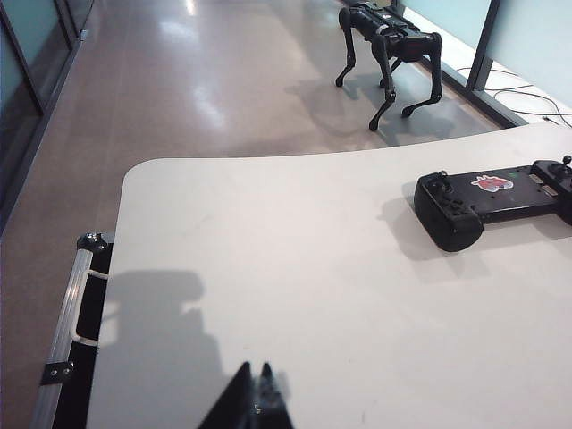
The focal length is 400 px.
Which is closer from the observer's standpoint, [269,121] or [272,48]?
[269,121]

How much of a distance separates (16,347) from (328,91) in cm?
193.4

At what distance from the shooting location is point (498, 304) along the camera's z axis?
1.343 ft

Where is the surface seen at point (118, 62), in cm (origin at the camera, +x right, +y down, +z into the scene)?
(-115.4, -101.2, 268.8)

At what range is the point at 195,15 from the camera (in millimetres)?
3420

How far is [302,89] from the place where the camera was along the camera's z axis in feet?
7.902

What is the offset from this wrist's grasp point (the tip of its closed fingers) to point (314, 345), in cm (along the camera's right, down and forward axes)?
(2.8, 8.1, 27.8)

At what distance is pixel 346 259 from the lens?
1.484 feet

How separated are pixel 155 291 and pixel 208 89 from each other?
7.130ft

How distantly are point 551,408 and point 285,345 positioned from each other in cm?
22.6

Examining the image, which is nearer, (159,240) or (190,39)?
(159,240)

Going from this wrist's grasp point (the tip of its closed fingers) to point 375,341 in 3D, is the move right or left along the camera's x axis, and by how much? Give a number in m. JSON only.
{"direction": "right", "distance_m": 0.085}

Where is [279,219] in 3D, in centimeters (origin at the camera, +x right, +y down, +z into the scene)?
(-1.8, 0.5, 50.2)

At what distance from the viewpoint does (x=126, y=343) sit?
0.373 m

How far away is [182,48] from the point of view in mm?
2877

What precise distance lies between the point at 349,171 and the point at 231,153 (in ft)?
4.535

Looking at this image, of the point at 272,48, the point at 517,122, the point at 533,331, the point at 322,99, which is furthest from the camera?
the point at 272,48

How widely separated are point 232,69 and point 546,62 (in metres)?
1.736

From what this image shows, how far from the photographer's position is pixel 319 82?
2487 millimetres

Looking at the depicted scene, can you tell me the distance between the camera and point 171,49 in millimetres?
2861

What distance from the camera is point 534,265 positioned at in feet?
1.471

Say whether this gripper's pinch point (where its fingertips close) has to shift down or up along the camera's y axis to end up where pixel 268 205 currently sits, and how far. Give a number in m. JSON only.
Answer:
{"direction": "up", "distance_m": 0.051}

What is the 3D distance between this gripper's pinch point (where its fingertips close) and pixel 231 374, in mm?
279

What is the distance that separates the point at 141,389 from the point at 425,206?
35.4cm

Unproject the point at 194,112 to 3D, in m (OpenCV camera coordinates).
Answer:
(-0.534, -0.557, 2.186)

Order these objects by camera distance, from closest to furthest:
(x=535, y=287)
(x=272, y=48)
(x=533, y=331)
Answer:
(x=533, y=331) < (x=535, y=287) < (x=272, y=48)

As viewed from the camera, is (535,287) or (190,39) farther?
(190,39)
